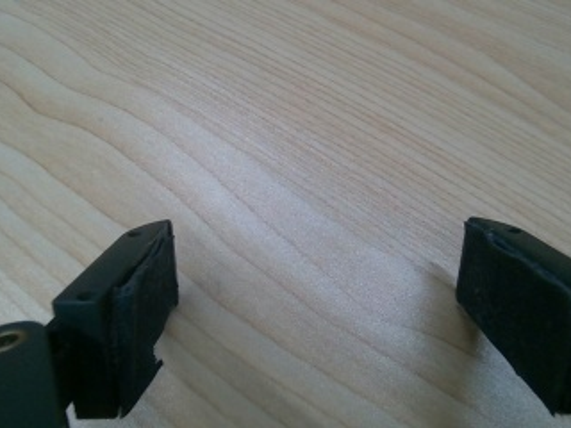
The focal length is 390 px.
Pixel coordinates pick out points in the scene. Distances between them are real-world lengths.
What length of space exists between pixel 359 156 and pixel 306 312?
0.06 m

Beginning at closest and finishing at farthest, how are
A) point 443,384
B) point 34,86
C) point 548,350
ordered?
point 548,350 → point 443,384 → point 34,86

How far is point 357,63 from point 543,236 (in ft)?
0.29

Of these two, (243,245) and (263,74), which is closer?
(243,245)

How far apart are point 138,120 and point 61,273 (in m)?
0.06

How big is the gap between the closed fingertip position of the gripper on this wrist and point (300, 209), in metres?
0.01

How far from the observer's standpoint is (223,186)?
0.399ft

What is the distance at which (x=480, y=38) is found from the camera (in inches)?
6.20

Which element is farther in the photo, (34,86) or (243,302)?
(34,86)

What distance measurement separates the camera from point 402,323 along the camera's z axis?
101 millimetres

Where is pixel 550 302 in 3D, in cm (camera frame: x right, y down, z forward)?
(4.2, 1.4, 6.2)

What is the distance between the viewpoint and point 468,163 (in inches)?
4.99

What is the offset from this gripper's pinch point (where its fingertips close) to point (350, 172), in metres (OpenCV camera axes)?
(0.013, -0.020, 0.012)

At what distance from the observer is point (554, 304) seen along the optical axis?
2.41 inches

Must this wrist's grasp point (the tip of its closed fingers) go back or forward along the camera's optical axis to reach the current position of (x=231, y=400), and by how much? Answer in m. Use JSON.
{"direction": "back", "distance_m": 0.021}

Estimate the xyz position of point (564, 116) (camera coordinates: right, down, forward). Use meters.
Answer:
(0.099, -0.034, 0.137)

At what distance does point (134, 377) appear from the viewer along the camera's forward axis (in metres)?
0.07

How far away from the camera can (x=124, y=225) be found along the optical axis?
0.376ft

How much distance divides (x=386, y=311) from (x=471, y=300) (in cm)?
2.1

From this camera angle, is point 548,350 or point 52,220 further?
point 52,220

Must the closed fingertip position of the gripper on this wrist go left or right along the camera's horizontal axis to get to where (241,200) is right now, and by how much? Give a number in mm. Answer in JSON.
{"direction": "left", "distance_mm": 21}

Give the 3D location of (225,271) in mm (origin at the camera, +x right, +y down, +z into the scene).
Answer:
(-17, 16, 108)

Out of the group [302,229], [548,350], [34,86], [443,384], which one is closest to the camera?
[548,350]

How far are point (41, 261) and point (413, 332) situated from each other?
104 mm

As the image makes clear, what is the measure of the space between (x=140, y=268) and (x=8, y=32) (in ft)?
0.50

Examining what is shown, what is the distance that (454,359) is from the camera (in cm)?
9.7

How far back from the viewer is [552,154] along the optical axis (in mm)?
129
